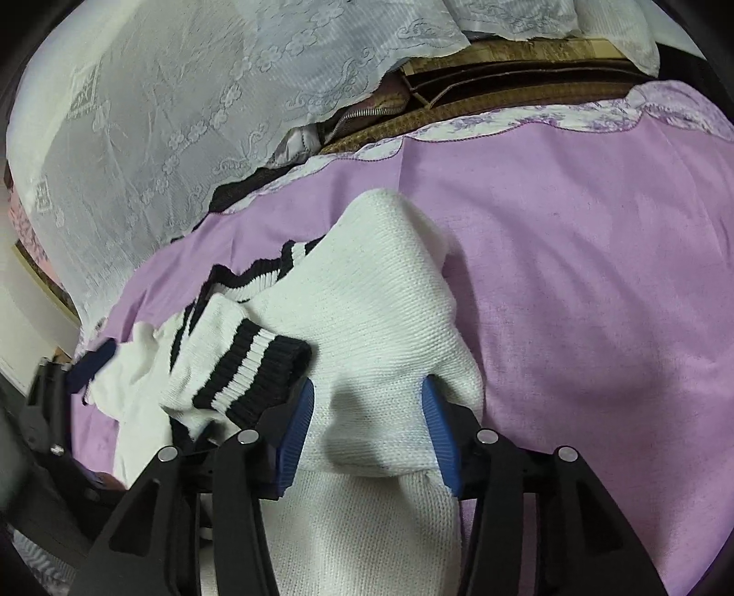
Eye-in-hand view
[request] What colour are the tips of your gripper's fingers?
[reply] The fingertips are blue.
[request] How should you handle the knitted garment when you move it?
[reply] Grip a thick fold gently and lift it slowly so the knit doesn't snag or stretch.
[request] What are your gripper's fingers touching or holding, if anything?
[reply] A white knitted garment
[request] The lilac bed sheet at <596, 275> vs the point at <272, 201>, which is nearer the lens?
[reply] lilac bed sheet at <596, 275>
[request] For the firmer striped cuff at <248, 366> and the point at <397, 212>, whose distance to the camera is larger?
[reply] firmer striped cuff at <248, 366>
[request] Estimate the distance that separates the firmer striped cuff at <248, 366> and the lilac bed sheet at <596, 275>. Answer in centimeters. A rough figure will do.
[reply] 19
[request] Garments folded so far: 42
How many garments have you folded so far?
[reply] 42 garments
